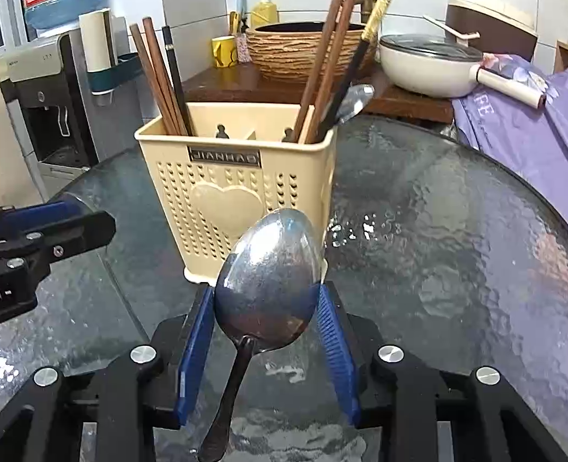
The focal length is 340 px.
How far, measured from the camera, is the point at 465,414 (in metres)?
0.066

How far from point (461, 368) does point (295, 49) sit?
0.765 metres

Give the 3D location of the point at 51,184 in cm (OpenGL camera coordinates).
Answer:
(-82.8, 15.1, -98.1)

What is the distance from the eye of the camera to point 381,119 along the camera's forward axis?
627 mm

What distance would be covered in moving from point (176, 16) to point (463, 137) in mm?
886

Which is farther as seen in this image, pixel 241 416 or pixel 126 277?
pixel 126 277

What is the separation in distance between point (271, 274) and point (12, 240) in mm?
109

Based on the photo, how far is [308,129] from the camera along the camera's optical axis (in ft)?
0.714

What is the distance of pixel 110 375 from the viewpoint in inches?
2.68

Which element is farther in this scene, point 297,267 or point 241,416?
point 241,416

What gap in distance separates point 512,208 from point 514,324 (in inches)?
7.92

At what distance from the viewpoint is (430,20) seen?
0.676m

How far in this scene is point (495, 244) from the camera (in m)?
0.338

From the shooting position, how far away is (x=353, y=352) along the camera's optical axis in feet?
0.275

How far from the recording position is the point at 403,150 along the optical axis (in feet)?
1.719

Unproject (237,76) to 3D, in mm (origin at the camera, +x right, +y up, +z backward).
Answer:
(-140, 473, -945)

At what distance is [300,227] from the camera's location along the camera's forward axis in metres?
0.125

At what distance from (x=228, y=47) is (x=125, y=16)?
0.382 m

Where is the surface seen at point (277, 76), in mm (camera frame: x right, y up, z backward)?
(-15, 414, -838)

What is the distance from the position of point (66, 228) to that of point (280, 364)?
0.614 ft

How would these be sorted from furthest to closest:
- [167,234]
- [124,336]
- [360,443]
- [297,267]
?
[167,234], [124,336], [360,443], [297,267]

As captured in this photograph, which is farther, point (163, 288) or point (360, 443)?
point (163, 288)

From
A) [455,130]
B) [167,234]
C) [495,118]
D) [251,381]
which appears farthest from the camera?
[455,130]
